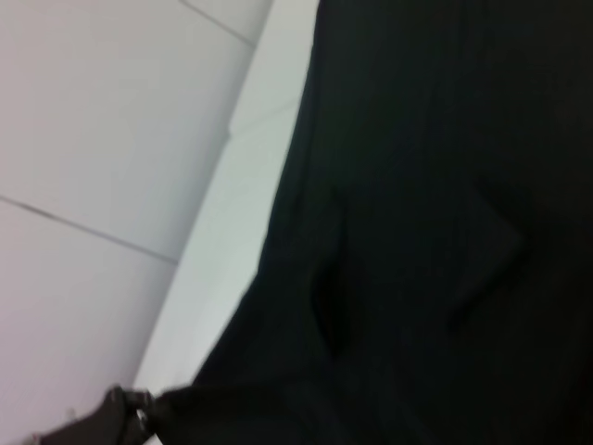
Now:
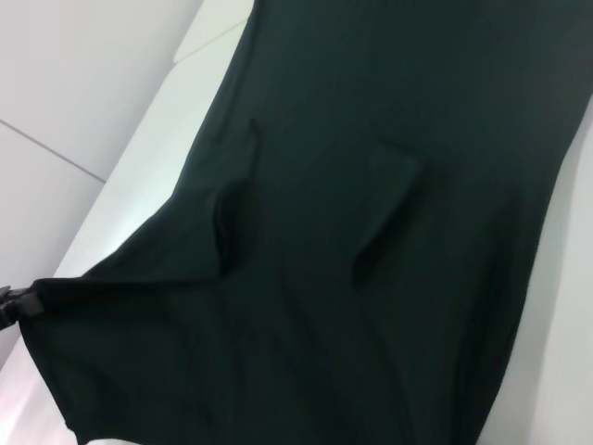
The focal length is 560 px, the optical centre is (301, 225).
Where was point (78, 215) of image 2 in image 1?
[154, 301]
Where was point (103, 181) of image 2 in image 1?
[175, 262]
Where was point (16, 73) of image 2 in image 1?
[76, 172]
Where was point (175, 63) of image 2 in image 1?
[231, 135]
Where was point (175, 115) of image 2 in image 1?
[241, 203]
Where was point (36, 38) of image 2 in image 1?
[91, 132]
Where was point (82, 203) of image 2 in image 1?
[157, 288]
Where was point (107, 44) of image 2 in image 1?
[161, 123]
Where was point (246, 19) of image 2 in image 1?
[303, 95]
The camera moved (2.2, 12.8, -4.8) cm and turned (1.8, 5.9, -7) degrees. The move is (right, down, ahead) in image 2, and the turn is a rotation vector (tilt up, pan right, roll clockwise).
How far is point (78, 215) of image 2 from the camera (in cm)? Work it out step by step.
Same point in image 1: (154, 301)
Lens distortion: small
Corrected for the turn = (154, 301) rotated by (-1.8, -5.9, 7) degrees = (80, 299)
Shift in y = 299 - 215 = 84 px
Pixels from centre = 299 - 225 = 74 px
Depth = (focal length * move down - pixels from centre * move ahead) / shift = (560 * 12.8 - 74 * (-4.8)) / 84 = (7168 - (-355.2)) / 84 = 7523.2 / 84 = 89.6 cm
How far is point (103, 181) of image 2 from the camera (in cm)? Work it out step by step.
Same point in image 1: (175, 262)
Lens distortion: small
Corrected for the turn = (175, 262) rotated by (-1.8, -5.9, 7) degrees = (108, 261)
Shift in y = 261 - 181 = 80 px
Pixels from centre = 261 - 225 = 36 px
Depth = (focal length * move down - pixels from centre * move ahead) / shift = (560 * 12.8 - 36 * (-4.8)) / 80 = (7168 - (-172.8)) / 80 = 7340.8 / 80 = 91.8 cm
